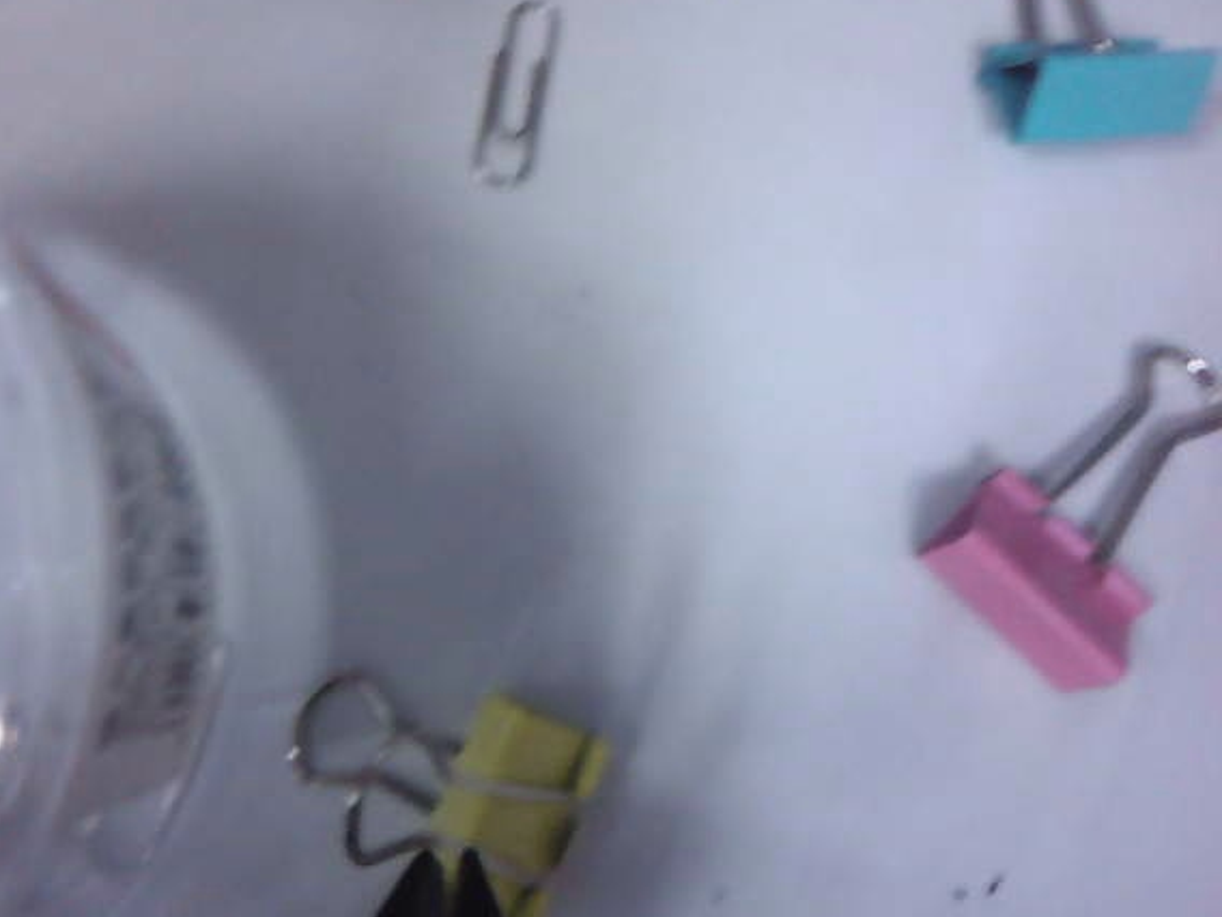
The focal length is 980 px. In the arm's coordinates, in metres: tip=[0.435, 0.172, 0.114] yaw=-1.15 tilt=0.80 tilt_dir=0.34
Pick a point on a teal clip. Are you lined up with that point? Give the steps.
Teal clip: at (1100, 87)
Where the gripper would land if it went straight down: (456, 837)
Offset right in the picture ≈ 0.082 m
Offset up in the picture ≈ 0.098 m
Picture right, in the arm's axes = (cos(yaw), sin(yaw)) = (cos(-1.15), sin(-1.15)) = (0.408, -0.913)
Picture up, in the arm's axes = (-sin(yaw), cos(yaw)) = (0.913, 0.408)
Move = offset right × picture right + offset up × picture up = 0.082 × (0.408, -0.913) + 0.098 × (0.913, 0.408) = (0.123, -0.035) m
Goal = tip + move = (0.435, 0.172) + (0.123, -0.035) = (0.558, 0.137) m
Distance to move = √(0.123² + (-0.035)²) = 0.128 m
Lined up (within 0.02 m)? 0.128 ≥ 0.02, so no
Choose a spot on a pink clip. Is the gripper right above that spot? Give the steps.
Pink clip: at (1040, 586)
Where the gripper would land if it went straight down: (456, 837)
Offset right in the picture ≈ 0.071 m
Offset up in the picture ≈ 0.031 m
Picture right, in the arm's axes = (cos(yaw), sin(yaw)) = (cos(-1.15), sin(-1.15)) = (0.408, -0.913)
Picture up, in the arm's axes = (-sin(yaw), cos(yaw)) = (0.913, 0.408)
Move = offset right × picture right + offset up × picture up = 0.071 × (0.408, -0.913) + 0.031 × (0.913, 0.408) = (0.057, -0.052) m
Goal = tip + move = (0.435, 0.172) + (0.057, -0.052) = (0.492, 0.120) m
Distance to move = √(0.057² + (-0.052)²) = 0.077 m
Lined up (within 0.02 m)? 0.077 ≥ 0.02, so no
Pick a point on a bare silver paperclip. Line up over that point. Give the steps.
Bare silver paperclip: at (515, 87)
Where the gripper would land if it went straight down: (456, 837)
Offset right in the picture ≈ 0.003 m
Offset up in the picture ≈ 0.100 m
Picture right, in the arm's axes = (cos(yaw), sin(yaw)) = (cos(-1.15), sin(-1.15)) = (0.408, -0.913)
Picture up, in the arm's axes = (-sin(yaw), cos(yaw)) = (0.913, 0.408)
Move = offset right × picture right + offset up × picture up = 0.003 × (0.408, -0.913) + 0.100 × (0.913, 0.408) = (0.093, 0.038) m
Goal = tip + move = (0.435, 0.172) + (0.093, 0.038) = (0.528, 0.210) m
Distance to move = √(0.093² + 0.038²) = 0.100 m
Lined up to begin with (within 0.02 m)? 0.100 ≥ 0.02, so no
